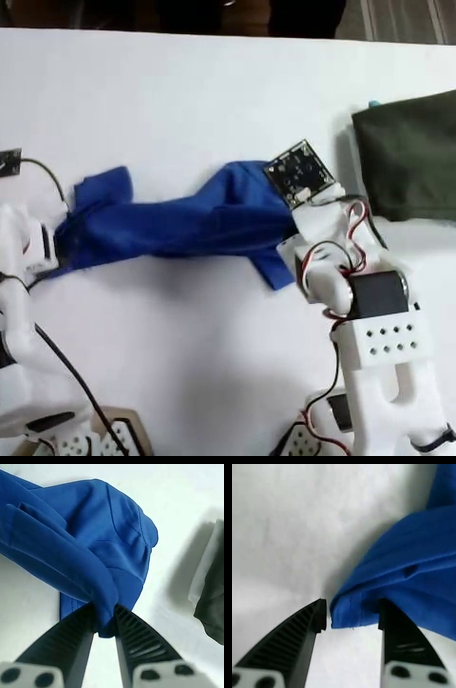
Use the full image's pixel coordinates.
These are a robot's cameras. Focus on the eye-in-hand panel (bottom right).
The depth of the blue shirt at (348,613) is 13.2 centimetres.
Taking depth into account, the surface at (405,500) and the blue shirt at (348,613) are 7.4 centimetres apart.
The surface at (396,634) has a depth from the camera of 9.7 centimetres.
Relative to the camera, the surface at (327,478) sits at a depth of 11.5 centimetres.
